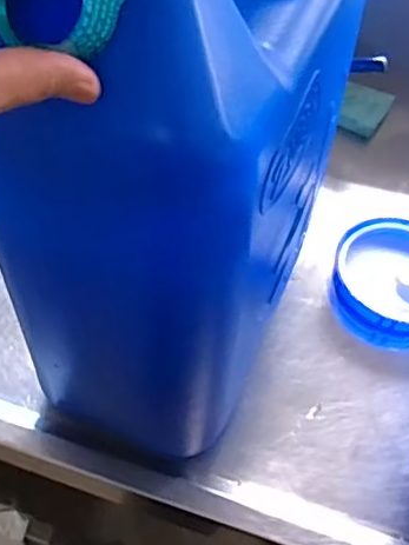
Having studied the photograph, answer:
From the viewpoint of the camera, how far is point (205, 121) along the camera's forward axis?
10.85 inches

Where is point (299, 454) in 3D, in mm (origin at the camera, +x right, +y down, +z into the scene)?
(78, 149, 574)

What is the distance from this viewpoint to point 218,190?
30.1cm

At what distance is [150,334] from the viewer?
432 millimetres

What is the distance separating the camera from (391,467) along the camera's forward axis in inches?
22.86

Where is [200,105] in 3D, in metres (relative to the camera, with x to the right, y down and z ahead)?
(-0.002, -0.071, 0.273)

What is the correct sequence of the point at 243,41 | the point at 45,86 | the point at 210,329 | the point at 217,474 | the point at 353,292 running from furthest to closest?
the point at 353,292, the point at 217,474, the point at 210,329, the point at 243,41, the point at 45,86

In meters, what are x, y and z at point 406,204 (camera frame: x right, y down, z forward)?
(0.219, -0.078, 0.735)

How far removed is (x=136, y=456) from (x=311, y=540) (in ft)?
0.50

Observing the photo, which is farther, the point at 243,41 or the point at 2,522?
the point at 2,522

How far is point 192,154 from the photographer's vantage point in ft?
0.92

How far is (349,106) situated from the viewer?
0.79m

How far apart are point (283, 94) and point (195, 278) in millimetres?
111

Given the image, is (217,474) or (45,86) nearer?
(45,86)

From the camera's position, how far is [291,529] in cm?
52.7

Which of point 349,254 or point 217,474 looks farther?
point 349,254

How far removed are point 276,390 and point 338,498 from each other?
0.328 feet

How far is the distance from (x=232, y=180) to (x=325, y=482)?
34.4 centimetres

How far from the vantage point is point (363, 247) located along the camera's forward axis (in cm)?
68.2

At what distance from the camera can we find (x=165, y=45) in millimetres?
264

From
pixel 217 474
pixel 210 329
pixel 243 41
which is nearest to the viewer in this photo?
pixel 243 41

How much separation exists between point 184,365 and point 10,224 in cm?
16.6
